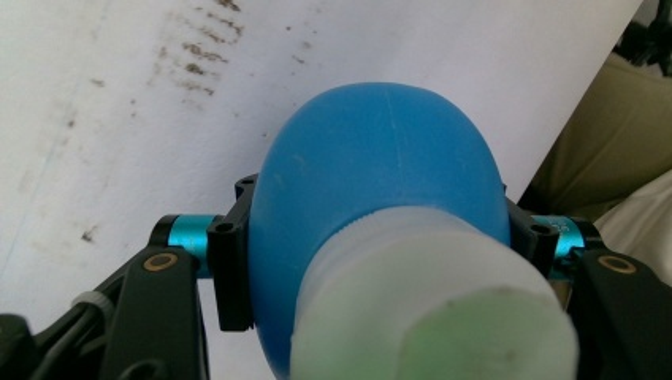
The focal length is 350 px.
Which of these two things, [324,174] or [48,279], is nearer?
[324,174]

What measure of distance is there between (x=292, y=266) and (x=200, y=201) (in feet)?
0.546

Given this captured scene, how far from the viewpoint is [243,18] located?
212mm

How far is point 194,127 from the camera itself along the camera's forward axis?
8.76 inches

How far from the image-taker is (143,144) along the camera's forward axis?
0.222 meters

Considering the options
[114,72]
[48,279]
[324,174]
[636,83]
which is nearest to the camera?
[324,174]

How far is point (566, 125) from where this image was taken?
1.280ft

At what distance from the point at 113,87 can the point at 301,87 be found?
118 mm

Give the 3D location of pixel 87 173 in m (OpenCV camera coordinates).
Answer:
(-0.162, -0.011, 0.223)

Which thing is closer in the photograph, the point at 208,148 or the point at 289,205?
the point at 289,205

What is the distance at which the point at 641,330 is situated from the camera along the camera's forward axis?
65 mm

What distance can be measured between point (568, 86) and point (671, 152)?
23.3cm

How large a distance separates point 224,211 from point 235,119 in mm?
62

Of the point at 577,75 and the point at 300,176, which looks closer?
the point at 300,176

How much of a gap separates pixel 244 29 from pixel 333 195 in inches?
6.75

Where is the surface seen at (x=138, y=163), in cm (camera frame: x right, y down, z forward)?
(-13.0, -1.7, 22.4)

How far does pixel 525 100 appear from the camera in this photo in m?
0.238

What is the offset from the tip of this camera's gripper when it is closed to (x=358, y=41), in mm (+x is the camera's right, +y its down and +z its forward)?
(5, -103, 107)

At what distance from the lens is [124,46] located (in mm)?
210

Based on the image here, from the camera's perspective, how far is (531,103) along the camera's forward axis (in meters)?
0.239

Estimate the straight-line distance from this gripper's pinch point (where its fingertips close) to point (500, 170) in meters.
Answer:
0.172

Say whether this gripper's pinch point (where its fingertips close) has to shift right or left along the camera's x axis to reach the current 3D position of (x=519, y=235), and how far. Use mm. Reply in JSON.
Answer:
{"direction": "right", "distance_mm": 45}

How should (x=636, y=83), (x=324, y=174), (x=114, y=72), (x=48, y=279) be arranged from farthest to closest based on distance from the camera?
(x=636, y=83)
(x=48, y=279)
(x=114, y=72)
(x=324, y=174)

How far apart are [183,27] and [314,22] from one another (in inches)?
3.19

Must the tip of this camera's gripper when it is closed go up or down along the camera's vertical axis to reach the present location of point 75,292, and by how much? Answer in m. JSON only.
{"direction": "down", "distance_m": 0.064}

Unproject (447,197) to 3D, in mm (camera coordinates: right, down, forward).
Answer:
(29, 2, 90)

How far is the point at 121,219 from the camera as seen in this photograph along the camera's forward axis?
0.757 ft
